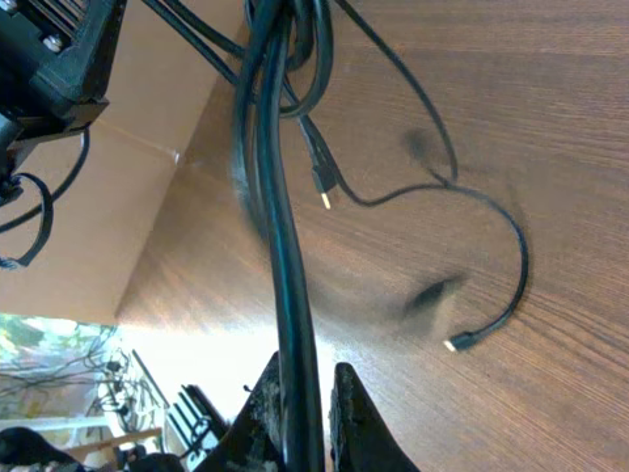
Check which of the spot at pixel x=598, y=211 and the spot at pixel x=308, y=156 is farther from the camera.
(A) the spot at pixel x=308, y=156
(B) the spot at pixel x=598, y=211
(A)
the depth at the spot at pixel x=608, y=352?
(A) 54cm
(B) 34cm
(B)
Check which of the spot at pixel x=481, y=304 and the spot at pixel x=548, y=409 is farther from the camera.
(A) the spot at pixel x=481, y=304
(B) the spot at pixel x=548, y=409
(A)
